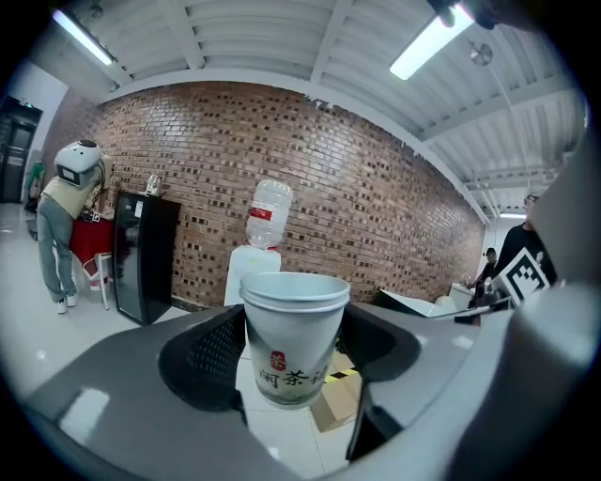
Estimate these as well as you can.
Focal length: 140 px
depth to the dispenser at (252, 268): 80 cm.
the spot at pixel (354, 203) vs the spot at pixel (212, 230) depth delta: 18 cm.
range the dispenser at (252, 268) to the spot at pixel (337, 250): 83 cm.
